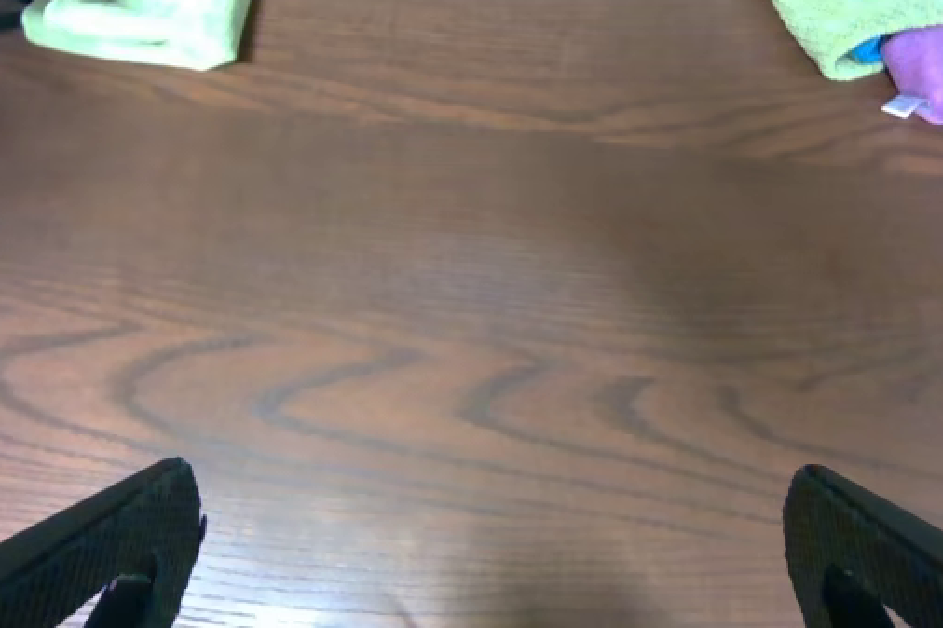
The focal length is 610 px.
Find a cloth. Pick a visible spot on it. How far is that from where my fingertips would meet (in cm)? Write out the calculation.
Where the fingertips would meet: pixel (483, 511), depth ≈ 9.5 cm
Cloth: pixel (146, 10), depth ≈ 47.6 cm
Ahead = object depth - fingertip depth = 47.6 - 9.5 = 38.1 cm
Right of the fingertips ≈ -26.8 cm
Down from the fingertips ≈ -25.6 cm
Straight-line distance = √(ahead² + right² + down²) = √(38.1² + (-26.8)² + (-25.6)²) = 53.2 cm
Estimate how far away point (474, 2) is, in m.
0.505
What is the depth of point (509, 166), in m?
0.458
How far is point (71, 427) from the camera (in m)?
0.395
